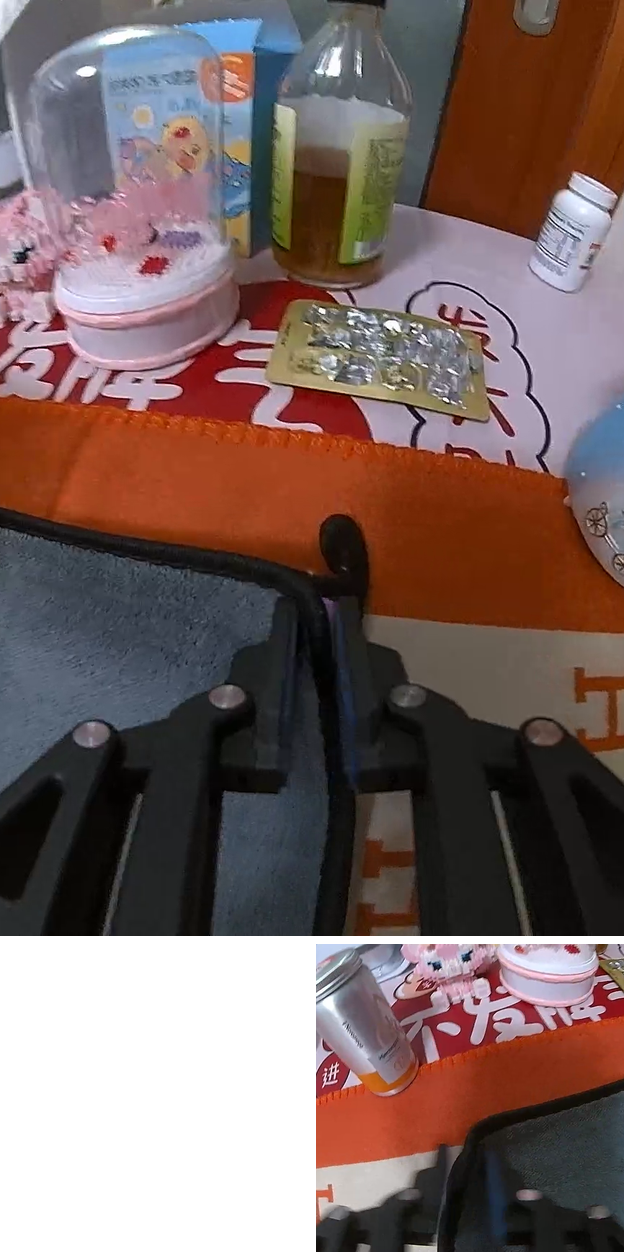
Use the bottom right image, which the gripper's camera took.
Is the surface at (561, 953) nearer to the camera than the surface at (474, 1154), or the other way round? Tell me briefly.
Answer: The surface at (474, 1154), by the look of it.
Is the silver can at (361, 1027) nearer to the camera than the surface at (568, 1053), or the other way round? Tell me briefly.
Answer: The silver can at (361, 1027), by the look of it.
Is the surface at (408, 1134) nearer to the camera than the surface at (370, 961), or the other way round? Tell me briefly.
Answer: The surface at (408, 1134), by the look of it.
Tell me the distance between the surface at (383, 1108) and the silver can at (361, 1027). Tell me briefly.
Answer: About 7.5 centimetres.
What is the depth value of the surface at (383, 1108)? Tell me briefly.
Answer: About 18.2 centimetres.
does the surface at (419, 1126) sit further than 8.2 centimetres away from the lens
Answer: yes
